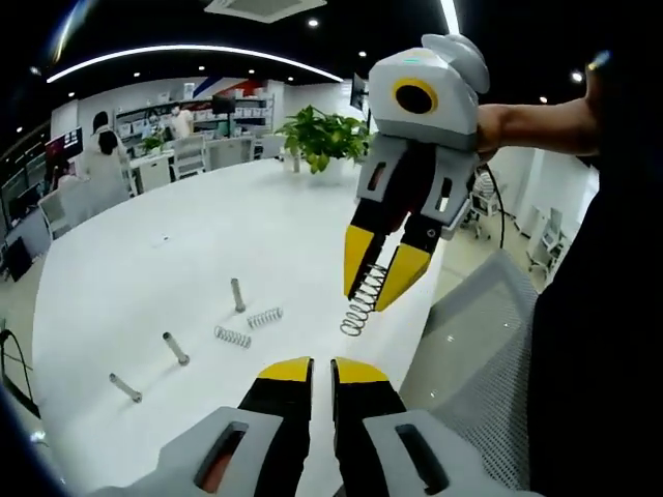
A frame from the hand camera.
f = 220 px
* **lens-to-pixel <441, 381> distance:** 22.6 centimeters
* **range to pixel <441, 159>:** 12.9 centimeters
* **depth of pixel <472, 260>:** 223.5 centimeters
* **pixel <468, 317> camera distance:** 26.8 centimeters
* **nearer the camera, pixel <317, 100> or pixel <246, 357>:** pixel <246, 357>
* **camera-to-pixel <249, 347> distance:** 25.9 centimeters
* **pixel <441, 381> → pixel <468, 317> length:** 10.4 centimeters
